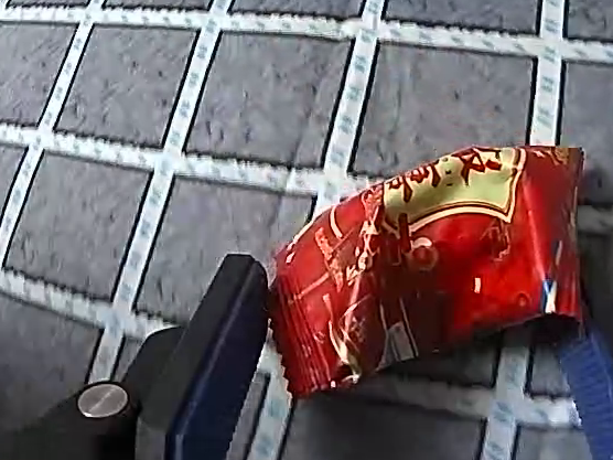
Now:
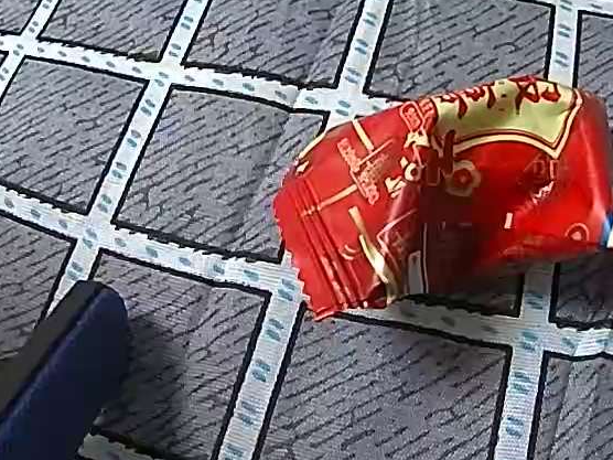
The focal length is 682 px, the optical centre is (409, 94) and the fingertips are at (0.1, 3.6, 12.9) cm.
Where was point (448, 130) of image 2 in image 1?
[399, 213]
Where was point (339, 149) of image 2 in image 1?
[316, 238]
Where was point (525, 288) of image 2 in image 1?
[501, 362]
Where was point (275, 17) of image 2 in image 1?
[263, 97]
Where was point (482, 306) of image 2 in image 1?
[460, 380]
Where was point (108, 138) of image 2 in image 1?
[123, 230]
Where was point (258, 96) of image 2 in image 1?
[252, 183]
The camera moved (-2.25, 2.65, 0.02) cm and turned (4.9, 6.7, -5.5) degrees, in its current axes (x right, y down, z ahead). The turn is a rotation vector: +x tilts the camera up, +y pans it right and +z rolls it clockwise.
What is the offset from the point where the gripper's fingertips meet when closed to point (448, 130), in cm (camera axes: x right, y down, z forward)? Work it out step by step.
Match in image 1: (399, 213)
Lens distortion: small
Without the rotation = (399, 213) rotated by (-4.9, -6.7, 5.5) degrees = (303, 270)
Disparity in x = 303 - 448 = -145 px
Pixels from centre = 303 - 409 = -106 px
Depth = (focal length * move right - pixels from centre * move ahead) / disparity = (682 * (-2.25) - (-106) * 0.02) / (-145) = (-1534.5 - (-2.12)) / (-145) = -1532.38 / (-145) = 10.6 cm
Right of the camera = (x - centre x) * depth / focal length = (448 - 409) * 10.6 / 682 = 0.6 cm
Down from the camera = (y - centre y) * depth / focal length = (130 - 94) * 10.6 / 682 = 0.6 cm
Offset = (right, down, depth) - fingertips = (0.6, 0.6, 10.6) - (0.1, 3.6, 12.9) = (0.5, -3.0, -2.3) cm
Between the fingers? no
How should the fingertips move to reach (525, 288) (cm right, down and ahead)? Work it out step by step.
Match in image 1: (501, 362)
Lens distortion: large, but it mostly cancels out here
Without the rotation = (501, 362) rotated by (-4.9, -6.7, 5.5) degrees = (393, 434)
Disparity in y = 434 - 288 = 146 px
Pixels from centre = 434 - 94 = 340 px
Depth = (focal length * move down - pixels from centre * move ahead) / disparity = (682 * 2.65 - 340 * 0.02) / 146 = (1807.3 - 6.8) / 146 = 1800.5 / 146 = 12.3 cm
Right of the camera = (x - centre x) * depth / focal length = (525 - 409) * 12.3 / 682 = 2.1 cm
Down from the camera = (y - centre y) * depth / focal length = (288 - 94) * 12.3 / 682 = 3.5 cm
Offset = (right, down, depth) - fingertips = (2.1, 3.5, 12.3) - (0.1, 3.6, 12.9) = (2.0, -0.1, -0.6) cm
Between the fingers? maybe
